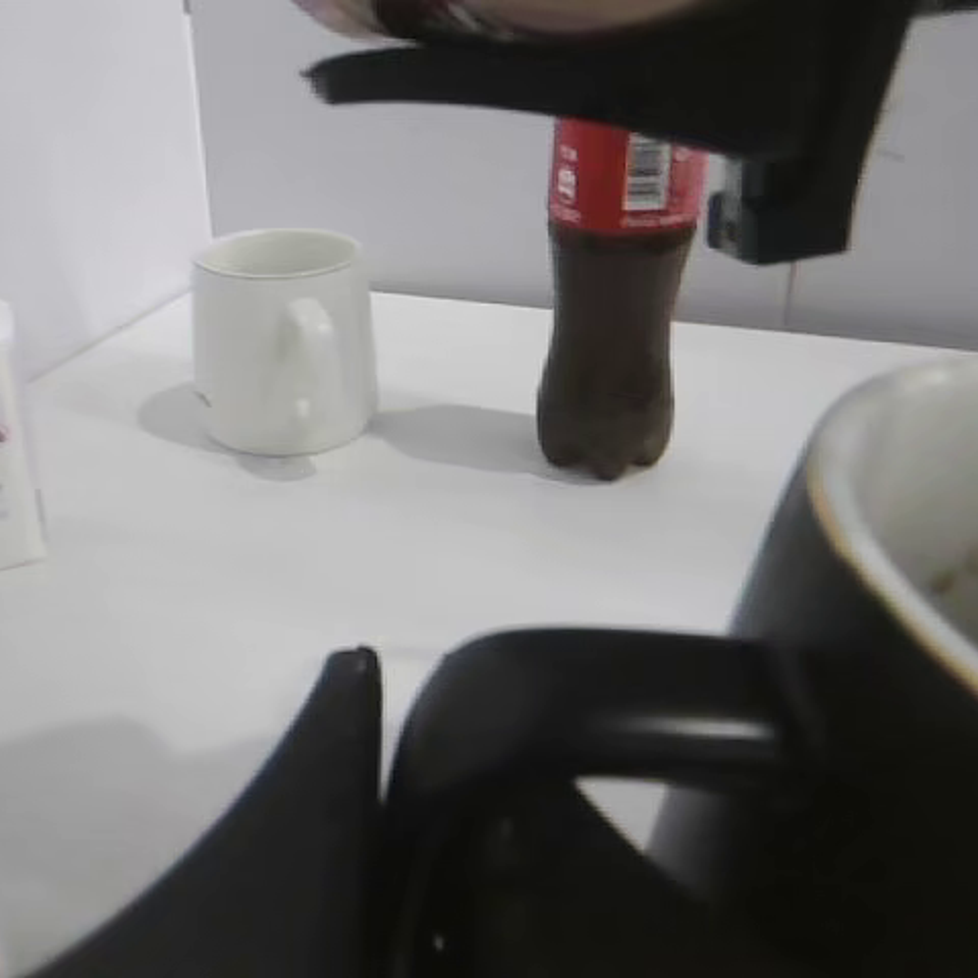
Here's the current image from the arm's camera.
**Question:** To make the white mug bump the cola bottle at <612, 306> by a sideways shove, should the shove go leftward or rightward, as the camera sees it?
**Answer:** rightward

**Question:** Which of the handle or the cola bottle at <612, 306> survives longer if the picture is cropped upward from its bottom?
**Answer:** the cola bottle

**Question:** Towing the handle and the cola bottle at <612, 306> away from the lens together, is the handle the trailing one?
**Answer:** yes

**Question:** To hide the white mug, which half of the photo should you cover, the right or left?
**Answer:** left

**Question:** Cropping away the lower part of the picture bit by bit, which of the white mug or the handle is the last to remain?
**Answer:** the white mug

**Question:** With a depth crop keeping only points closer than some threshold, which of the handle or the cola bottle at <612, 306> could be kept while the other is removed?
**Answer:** the handle

